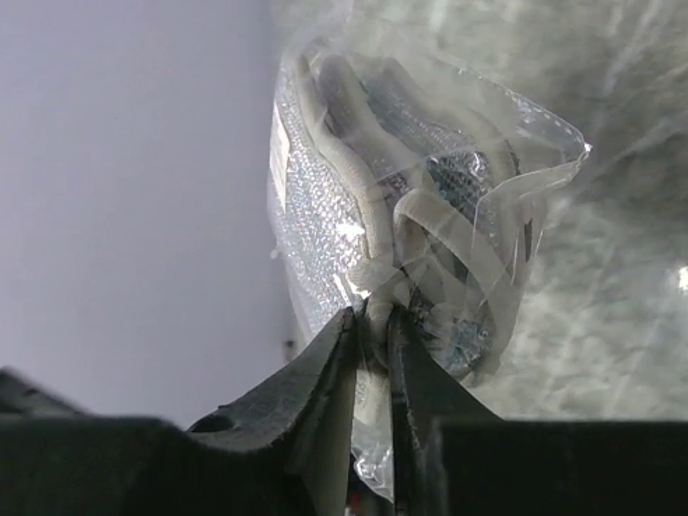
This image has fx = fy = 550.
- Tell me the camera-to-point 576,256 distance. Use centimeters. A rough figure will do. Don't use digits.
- twenty-five centimetres
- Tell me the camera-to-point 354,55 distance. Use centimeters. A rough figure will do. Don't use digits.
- seventeen centimetres
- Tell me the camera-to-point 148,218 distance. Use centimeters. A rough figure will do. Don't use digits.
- seventy-nine centimetres
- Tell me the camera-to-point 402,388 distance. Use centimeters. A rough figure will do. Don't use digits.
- nine centimetres
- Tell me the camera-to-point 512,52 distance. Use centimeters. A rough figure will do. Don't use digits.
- twenty-seven centimetres
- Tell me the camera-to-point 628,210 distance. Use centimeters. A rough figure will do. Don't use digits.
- twenty-one centimetres
